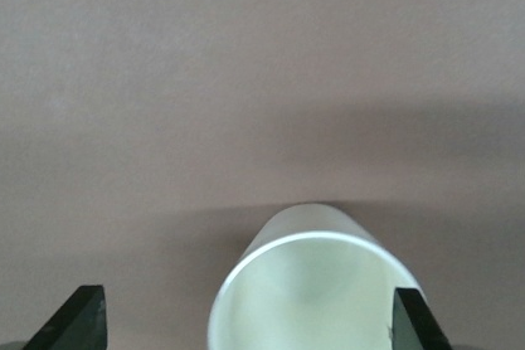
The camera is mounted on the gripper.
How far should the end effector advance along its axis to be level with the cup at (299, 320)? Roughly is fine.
Roughly 0.07 metres.
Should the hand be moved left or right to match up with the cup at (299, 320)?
The answer is right.
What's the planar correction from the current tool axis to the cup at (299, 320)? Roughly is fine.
Go 0.02 metres right and 0.04 metres down.
